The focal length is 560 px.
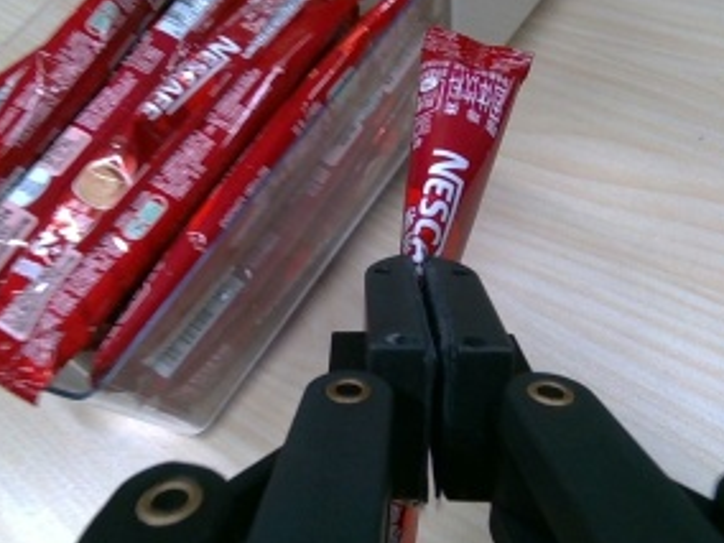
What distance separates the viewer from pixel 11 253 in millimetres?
158

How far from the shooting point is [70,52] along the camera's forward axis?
0.569 ft

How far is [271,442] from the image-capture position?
173 mm

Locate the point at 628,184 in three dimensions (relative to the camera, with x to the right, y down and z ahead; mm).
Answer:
(100, -33, 206)

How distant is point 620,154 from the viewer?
214mm

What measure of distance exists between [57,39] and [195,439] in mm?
135

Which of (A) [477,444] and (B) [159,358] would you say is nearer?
(A) [477,444]

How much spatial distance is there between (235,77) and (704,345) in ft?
0.539

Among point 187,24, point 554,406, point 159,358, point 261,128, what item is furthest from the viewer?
point 187,24

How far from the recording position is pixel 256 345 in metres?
0.176

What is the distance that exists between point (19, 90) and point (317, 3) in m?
0.096

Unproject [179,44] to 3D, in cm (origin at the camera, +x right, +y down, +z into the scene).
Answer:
(-6.0, -7.4, 17.9)

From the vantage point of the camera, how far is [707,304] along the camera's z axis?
0.587ft

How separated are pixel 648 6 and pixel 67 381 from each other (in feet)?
0.934

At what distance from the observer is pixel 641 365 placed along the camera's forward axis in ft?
0.563

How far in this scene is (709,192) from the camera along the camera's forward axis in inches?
7.88

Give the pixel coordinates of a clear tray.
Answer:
(261, 276)

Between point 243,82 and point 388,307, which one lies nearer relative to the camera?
point 388,307
